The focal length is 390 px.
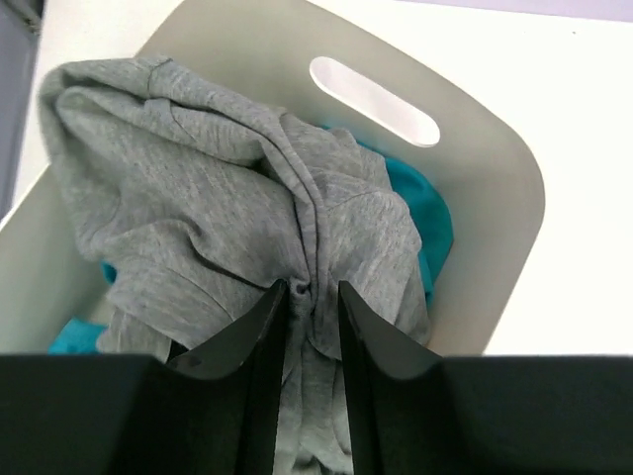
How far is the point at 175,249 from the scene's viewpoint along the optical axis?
145 millimetres

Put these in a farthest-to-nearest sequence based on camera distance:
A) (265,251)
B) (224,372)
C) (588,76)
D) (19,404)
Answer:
(588,76) → (265,251) → (224,372) → (19,404)

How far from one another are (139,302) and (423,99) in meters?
0.163

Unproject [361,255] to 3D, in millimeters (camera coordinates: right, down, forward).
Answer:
(18, 6, 159)

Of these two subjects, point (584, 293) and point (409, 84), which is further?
point (584, 293)

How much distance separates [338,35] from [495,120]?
3.45 inches

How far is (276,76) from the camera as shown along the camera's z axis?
0.747ft

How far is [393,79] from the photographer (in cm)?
19.9

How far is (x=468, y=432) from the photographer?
0.106 ft

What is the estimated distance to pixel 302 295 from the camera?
140mm

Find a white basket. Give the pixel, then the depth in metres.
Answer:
[494, 197], 0.207 metres

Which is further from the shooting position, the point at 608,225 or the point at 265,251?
the point at 608,225

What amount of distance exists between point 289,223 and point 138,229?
0.059 meters

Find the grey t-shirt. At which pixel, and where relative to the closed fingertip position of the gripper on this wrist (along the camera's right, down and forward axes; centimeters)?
[197,197], offset (-4.4, -3.6, -0.2)

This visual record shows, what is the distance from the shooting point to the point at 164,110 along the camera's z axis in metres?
0.145

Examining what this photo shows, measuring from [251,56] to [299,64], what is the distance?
0.089ft

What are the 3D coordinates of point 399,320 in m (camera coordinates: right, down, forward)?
(0.039, 0.038, 0.184)

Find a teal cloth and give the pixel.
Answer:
(420,209)

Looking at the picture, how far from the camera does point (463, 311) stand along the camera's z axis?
197 mm

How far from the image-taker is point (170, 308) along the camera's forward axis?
14.0 cm
